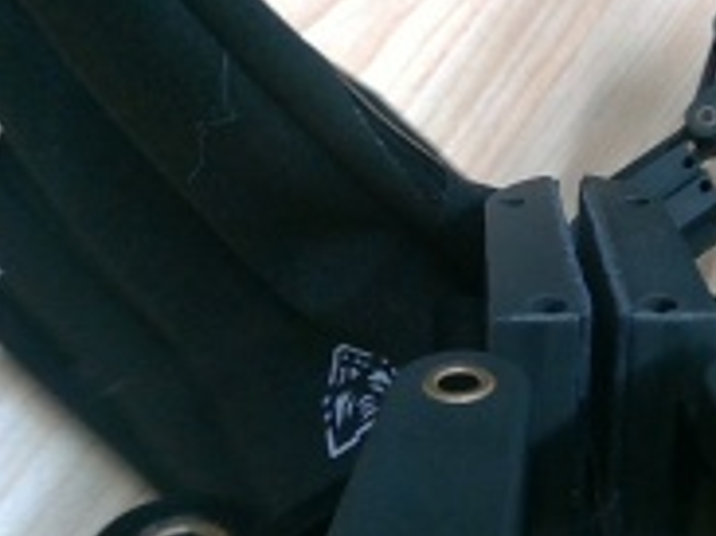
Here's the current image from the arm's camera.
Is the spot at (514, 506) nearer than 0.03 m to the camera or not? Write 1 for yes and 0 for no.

0

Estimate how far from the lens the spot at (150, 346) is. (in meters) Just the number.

0.17

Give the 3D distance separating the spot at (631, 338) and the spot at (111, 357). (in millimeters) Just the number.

111

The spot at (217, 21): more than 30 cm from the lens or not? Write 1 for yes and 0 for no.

0

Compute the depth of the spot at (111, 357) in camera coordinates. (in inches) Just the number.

7

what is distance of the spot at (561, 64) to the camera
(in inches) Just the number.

10

